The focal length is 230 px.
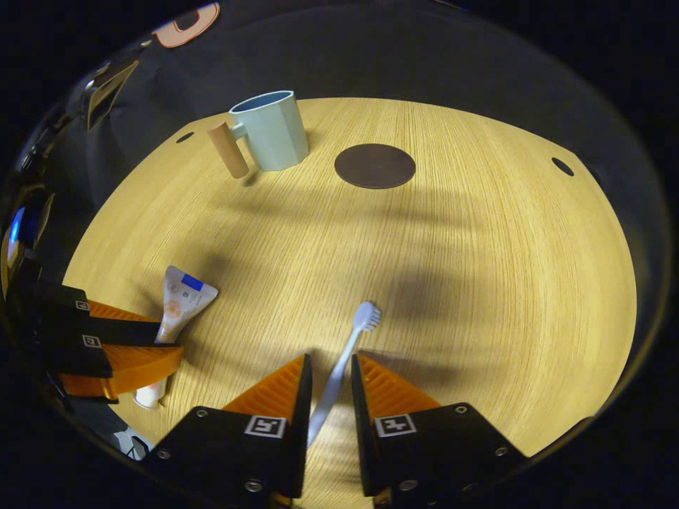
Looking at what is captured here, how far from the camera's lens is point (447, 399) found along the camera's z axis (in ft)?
0.37

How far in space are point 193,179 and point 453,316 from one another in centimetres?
36.8

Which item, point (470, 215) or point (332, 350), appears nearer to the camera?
point (332, 350)

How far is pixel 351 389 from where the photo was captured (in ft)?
0.42

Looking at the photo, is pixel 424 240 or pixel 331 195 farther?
pixel 331 195

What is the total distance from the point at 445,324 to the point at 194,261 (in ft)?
0.76

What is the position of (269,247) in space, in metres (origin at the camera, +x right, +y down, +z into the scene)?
(-0.060, -0.007, 0.188)

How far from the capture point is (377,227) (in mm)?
187

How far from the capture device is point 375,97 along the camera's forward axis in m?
0.36

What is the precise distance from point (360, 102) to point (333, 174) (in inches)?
10.83

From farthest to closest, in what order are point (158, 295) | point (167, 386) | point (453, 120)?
point (453, 120) → point (158, 295) → point (167, 386)

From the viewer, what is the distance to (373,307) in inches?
5.96

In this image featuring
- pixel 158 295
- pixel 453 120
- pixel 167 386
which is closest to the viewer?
pixel 167 386

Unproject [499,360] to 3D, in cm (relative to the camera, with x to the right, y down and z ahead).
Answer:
(12.5, 9.1, 12.1)

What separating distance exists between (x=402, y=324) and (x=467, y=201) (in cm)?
15.1

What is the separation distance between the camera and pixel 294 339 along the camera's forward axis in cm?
14.8

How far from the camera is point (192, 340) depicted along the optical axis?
15.1cm

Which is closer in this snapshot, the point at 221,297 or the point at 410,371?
the point at 410,371

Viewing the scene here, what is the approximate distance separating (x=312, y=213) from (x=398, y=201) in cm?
8.1

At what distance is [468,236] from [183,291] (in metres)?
0.25

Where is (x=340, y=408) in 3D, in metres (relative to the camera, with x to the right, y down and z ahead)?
(0.003, 0.121, 0.121)

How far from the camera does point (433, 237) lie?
0.582 feet

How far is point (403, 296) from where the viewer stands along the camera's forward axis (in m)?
0.16
